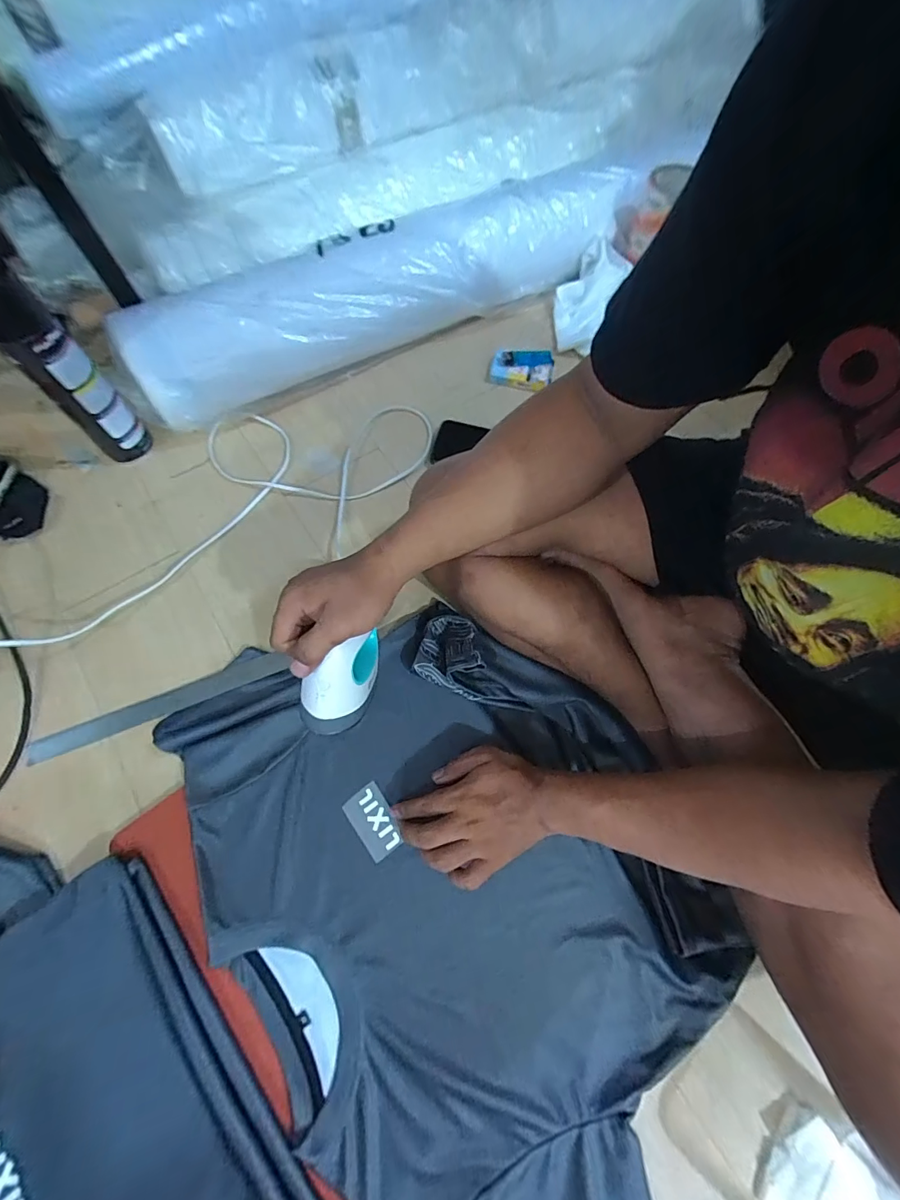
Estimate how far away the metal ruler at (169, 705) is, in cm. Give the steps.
Opposite edges: (25, 759), (280, 655)
Physical span ~ 31.4 cm
Span in the image = sqrt((280 - 25)**2 + (759 - 655)**2) = 275 px
Focal length ~ 450 px
Depth = focal length * physical span / span in the image = 450 * 31.4 / 275 = 51.4 cm
